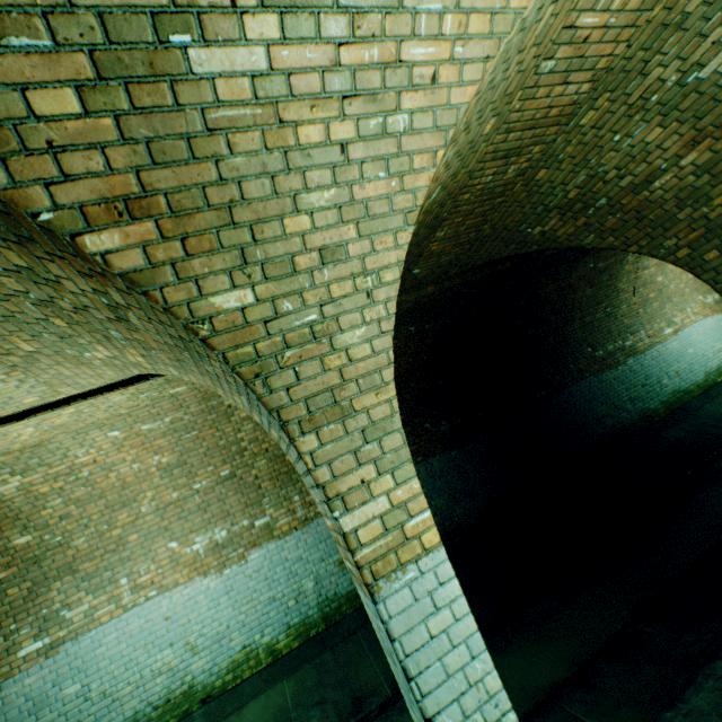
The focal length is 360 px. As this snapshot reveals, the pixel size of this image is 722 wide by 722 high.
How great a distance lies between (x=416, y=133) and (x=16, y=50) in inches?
63.2

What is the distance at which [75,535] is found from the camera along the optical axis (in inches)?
213

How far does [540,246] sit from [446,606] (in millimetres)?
4591

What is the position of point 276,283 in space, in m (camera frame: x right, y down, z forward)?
(-0.43, -0.40, 1.85)

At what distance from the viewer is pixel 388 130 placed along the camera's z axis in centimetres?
184

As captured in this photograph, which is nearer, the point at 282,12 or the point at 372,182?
the point at 282,12

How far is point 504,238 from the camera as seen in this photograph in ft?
15.8

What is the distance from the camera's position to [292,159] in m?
1.69

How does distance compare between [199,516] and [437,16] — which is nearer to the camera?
[437,16]

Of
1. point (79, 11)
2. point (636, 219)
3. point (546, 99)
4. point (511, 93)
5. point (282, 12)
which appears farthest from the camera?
point (636, 219)

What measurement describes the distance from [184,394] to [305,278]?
407 centimetres

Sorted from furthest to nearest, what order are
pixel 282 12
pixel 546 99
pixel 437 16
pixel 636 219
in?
pixel 636 219, pixel 546 99, pixel 437 16, pixel 282 12

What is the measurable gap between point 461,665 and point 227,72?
9.56ft

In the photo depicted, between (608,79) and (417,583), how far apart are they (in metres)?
3.99

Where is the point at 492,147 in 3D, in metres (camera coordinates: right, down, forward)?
(1.13, -1.84, 3.12)

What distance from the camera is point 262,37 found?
1.42 metres

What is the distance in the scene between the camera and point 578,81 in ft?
9.27

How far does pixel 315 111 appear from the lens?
1.64 m

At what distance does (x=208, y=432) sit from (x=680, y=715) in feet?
19.4

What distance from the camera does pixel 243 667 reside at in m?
5.56

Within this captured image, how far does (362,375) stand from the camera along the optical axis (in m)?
2.08

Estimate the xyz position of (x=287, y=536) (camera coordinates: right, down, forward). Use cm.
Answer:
(-129, 306, 629)

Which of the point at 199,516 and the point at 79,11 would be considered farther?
the point at 199,516
